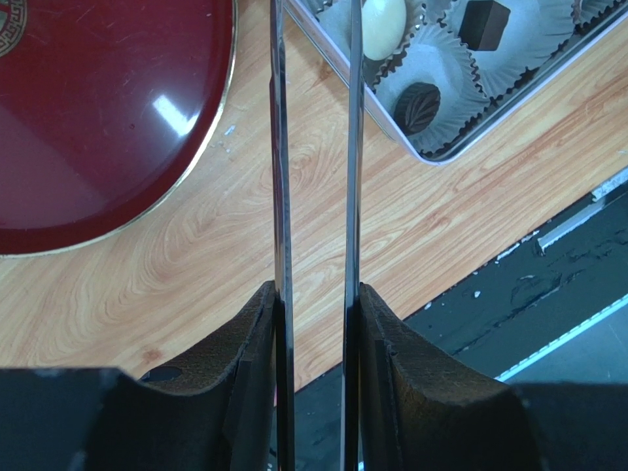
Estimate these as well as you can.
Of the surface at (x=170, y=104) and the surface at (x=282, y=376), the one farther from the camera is the surface at (x=170, y=104).
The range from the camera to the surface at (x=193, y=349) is 88 mm.
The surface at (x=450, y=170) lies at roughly 312 mm from the camera.
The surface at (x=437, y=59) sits 262 mm from the camera.
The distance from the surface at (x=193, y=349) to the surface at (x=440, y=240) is 279 mm.
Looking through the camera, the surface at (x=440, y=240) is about 337 mm away.
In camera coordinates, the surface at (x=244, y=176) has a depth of 297 mm.
